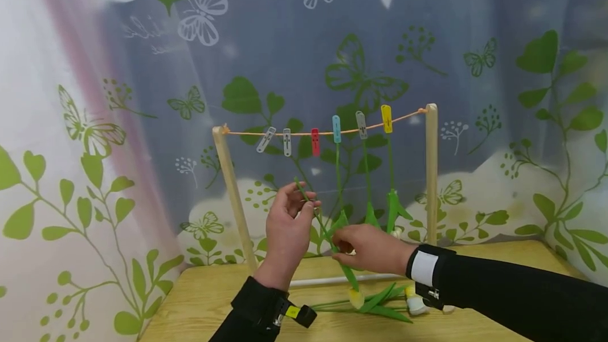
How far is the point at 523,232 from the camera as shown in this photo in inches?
28.86

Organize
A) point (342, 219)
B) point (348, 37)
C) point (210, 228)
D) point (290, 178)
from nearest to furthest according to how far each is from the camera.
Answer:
point (348, 37) → point (342, 219) → point (290, 178) → point (210, 228)

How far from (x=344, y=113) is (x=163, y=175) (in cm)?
46.0

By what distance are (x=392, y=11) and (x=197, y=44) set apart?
372 mm

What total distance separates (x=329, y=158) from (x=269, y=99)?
19.4 centimetres

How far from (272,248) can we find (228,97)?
358 millimetres

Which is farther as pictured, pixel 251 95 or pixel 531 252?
pixel 531 252

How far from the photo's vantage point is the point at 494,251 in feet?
2.425

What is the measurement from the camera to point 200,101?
61.6 cm

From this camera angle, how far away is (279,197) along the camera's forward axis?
0.480 meters

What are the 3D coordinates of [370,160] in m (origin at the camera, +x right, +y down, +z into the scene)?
(0.153, -0.027, 0.648)

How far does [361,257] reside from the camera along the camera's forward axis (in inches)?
18.46

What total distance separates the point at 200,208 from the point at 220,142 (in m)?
0.293

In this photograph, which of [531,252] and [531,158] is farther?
[531,252]

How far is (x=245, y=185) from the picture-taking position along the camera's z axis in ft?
2.280

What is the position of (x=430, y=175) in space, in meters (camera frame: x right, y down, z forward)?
(0.251, 0.010, 0.555)

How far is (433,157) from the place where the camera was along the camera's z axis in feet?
1.754

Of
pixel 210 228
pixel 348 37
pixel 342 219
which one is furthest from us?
pixel 210 228

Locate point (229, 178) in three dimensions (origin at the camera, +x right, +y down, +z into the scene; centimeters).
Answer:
(-14.3, 1.5, 56.4)

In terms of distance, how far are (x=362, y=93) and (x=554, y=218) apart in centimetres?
58.3

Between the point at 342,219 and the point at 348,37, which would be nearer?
the point at 348,37

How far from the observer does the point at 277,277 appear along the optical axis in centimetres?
42.1

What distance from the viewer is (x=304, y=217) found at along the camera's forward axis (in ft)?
1.532
